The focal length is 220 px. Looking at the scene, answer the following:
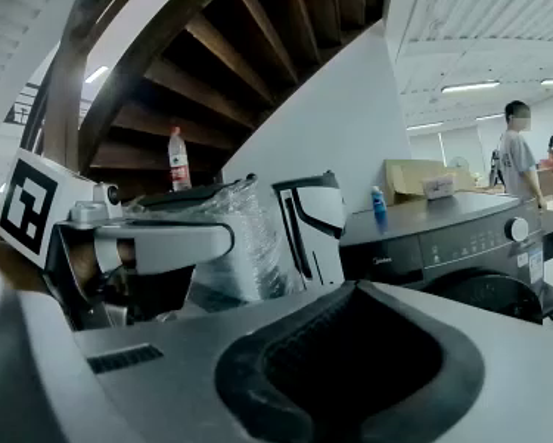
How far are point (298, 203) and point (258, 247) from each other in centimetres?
73.8

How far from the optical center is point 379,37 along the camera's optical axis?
4.863 ft

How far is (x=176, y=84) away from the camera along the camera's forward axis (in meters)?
1.079

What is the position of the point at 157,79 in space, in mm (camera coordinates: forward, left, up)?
(950, 620, 627)

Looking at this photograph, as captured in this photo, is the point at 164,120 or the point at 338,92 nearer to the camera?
the point at 164,120

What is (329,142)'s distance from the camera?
1.812 m

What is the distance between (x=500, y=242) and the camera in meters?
0.395

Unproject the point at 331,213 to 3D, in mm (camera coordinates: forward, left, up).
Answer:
(1468, -356, 48)

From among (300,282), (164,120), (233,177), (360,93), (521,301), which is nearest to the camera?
(521,301)

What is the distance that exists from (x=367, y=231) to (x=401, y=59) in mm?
2854

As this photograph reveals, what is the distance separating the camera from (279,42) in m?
1.281

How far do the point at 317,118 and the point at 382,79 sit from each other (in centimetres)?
72.4

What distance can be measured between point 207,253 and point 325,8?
1.790 meters

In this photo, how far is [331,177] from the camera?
152.4cm

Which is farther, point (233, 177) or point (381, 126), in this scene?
point (233, 177)

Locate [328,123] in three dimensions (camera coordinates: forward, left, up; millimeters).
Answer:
(1779, -415, 847)

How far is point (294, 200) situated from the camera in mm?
1462

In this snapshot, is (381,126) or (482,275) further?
(381,126)

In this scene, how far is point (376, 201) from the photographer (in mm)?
888

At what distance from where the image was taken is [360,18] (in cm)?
132.4

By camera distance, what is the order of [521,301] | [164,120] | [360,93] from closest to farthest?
[521,301] < [164,120] < [360,93]

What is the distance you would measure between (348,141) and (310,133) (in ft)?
1.139

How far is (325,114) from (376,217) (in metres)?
1.345
